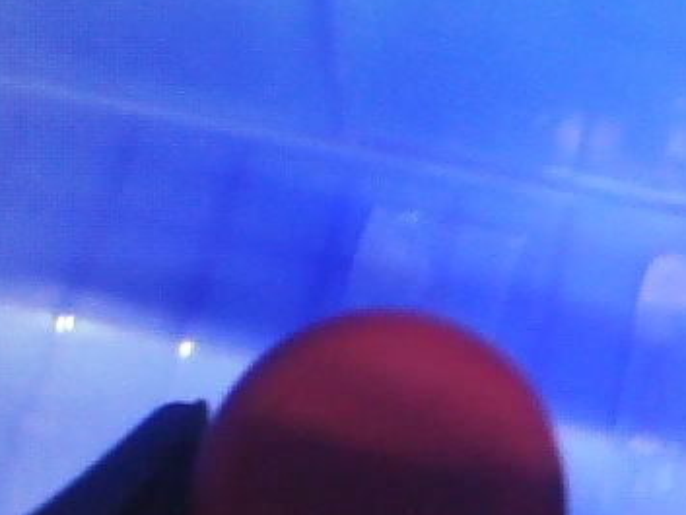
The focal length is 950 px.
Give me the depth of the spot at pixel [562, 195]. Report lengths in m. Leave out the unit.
0.179
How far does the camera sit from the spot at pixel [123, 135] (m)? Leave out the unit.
0.195
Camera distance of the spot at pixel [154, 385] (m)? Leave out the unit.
0.180
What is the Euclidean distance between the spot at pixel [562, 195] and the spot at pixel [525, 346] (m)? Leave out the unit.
0.030
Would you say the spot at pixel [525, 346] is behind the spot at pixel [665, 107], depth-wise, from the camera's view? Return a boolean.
True
